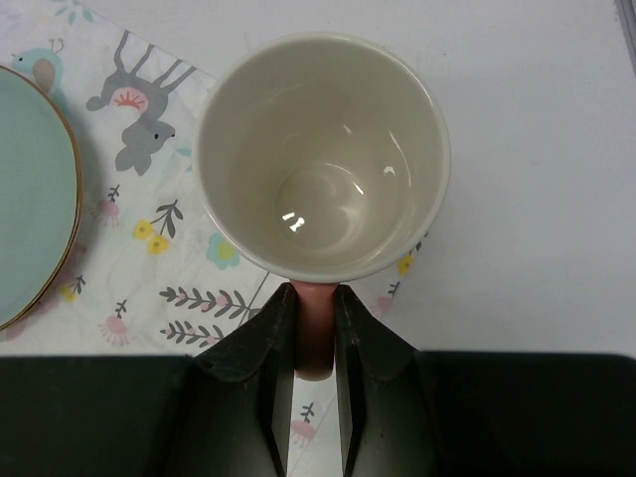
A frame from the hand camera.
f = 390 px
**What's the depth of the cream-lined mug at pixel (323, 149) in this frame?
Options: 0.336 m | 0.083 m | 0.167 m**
0.167 m

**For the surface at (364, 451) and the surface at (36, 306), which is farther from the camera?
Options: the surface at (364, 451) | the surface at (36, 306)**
the surface at (36, 306)

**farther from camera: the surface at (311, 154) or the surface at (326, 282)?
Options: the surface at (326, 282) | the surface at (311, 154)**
the surface at (311, 154)

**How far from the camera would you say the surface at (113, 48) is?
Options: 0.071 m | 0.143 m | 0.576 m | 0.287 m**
0.287 m

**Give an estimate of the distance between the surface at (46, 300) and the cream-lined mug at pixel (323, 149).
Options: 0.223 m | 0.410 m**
0.223 m

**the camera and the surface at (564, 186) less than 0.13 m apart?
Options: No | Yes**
No

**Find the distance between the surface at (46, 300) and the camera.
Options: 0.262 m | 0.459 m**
0.262 m

